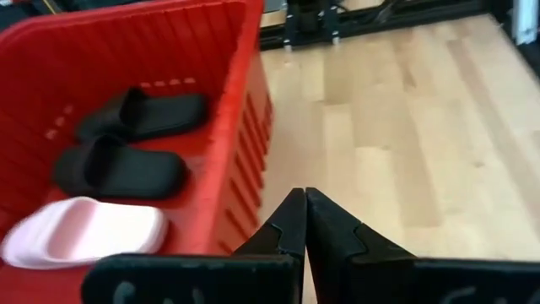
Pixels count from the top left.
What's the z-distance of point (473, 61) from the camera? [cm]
~48.5 cm
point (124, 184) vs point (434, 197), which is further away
point (124, 184)
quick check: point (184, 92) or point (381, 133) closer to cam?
point (381, 133)
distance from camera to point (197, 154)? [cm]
~49.3 cm
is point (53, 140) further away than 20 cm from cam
yep
